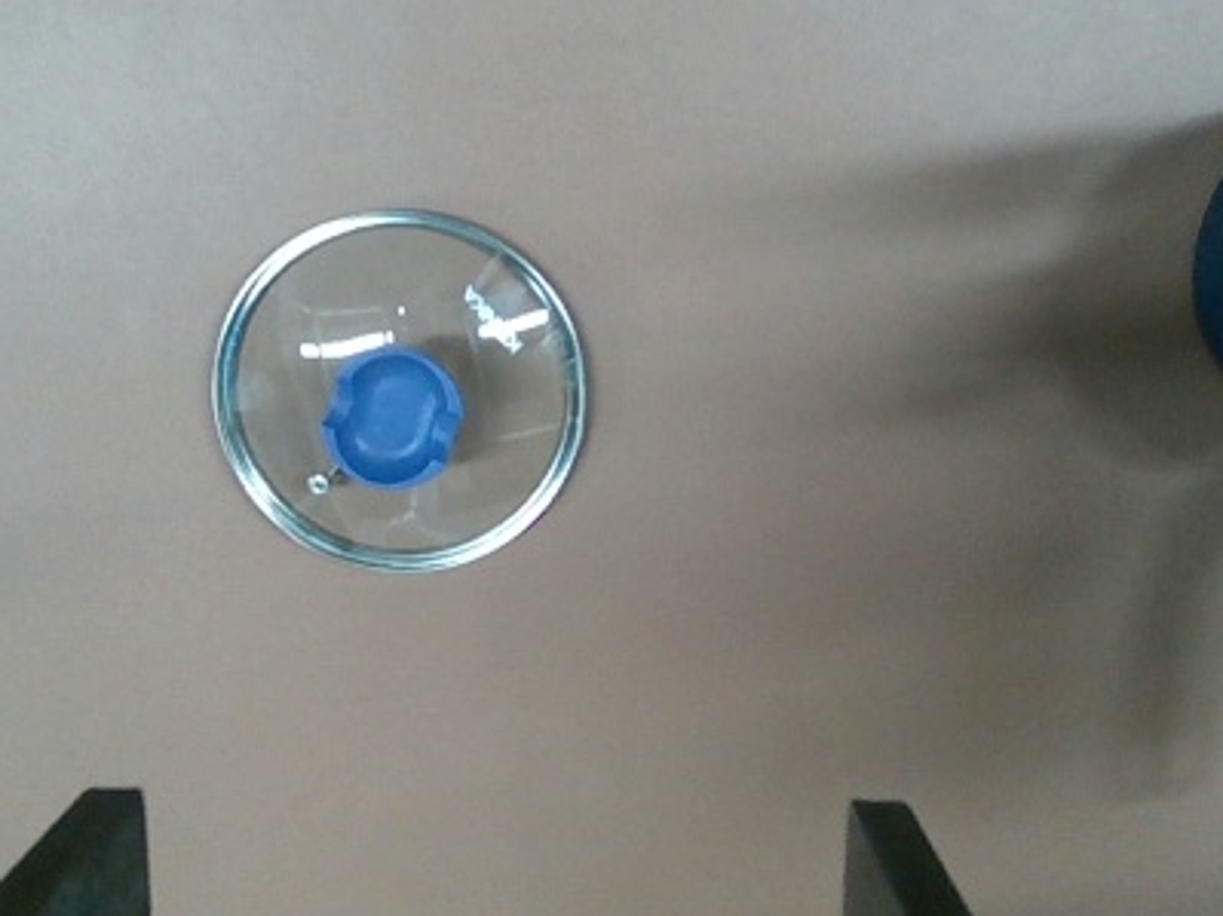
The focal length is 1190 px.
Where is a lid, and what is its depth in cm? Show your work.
Position in the image: (396, 393)
Opposite edges: (213, 390), (583, 390)
Size in the image = 583 - 213 = 370 px
Real size ≈ 17.3 cm
Depth = focal length × real size / size in the image = 1190 × 17.3 / 370 = 55.6 cm
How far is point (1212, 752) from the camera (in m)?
0.626
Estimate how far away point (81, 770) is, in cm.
60.0
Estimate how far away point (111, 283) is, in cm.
54.2
